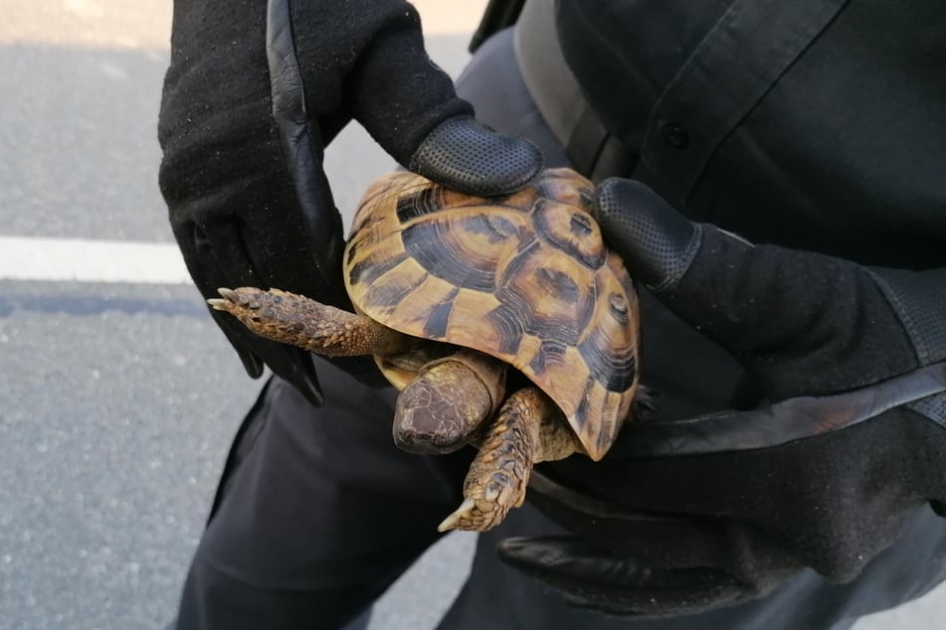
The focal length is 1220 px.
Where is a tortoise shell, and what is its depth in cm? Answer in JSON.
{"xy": [505, 286], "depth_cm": 43.7}
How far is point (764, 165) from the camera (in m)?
0.432
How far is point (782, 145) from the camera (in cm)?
42.5
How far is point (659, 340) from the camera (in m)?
0.477
